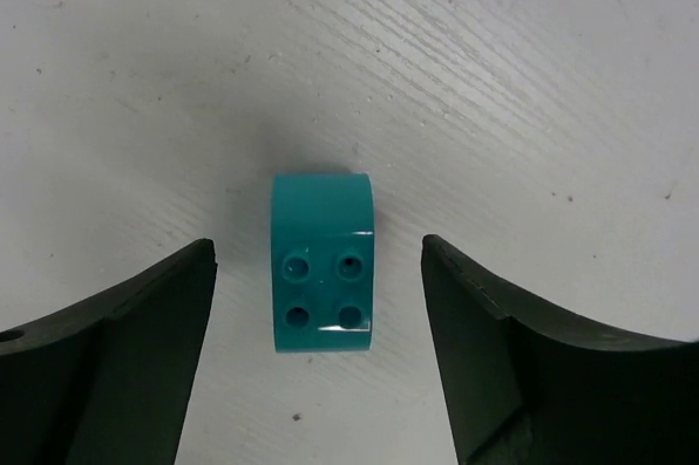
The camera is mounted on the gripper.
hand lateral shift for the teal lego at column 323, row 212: 0.2 cm to the right.
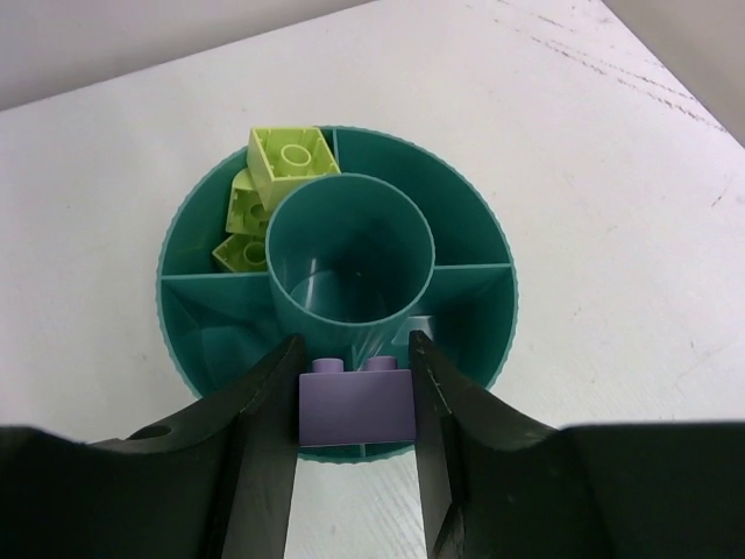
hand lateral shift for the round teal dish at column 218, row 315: 6.8 cm to the left.
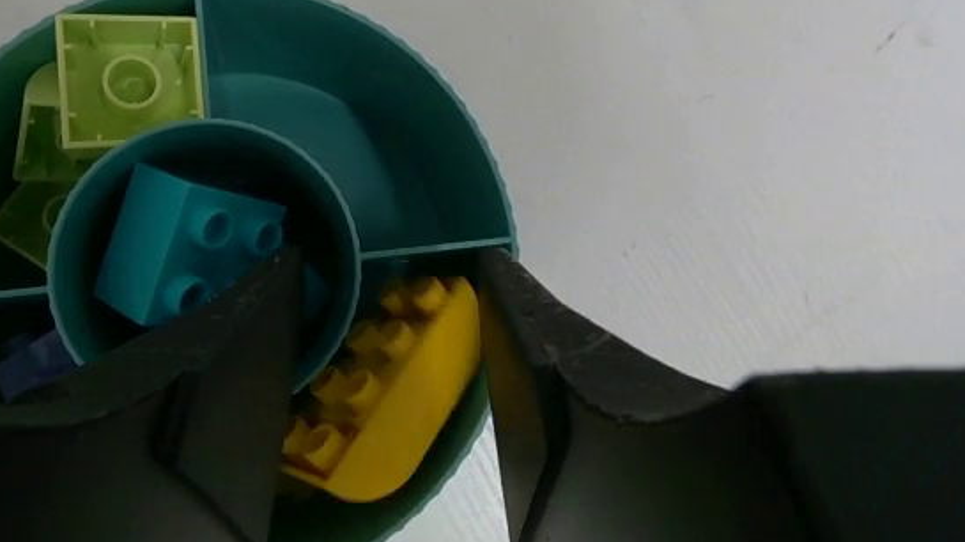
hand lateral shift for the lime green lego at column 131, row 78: 6.2 cm to the left.
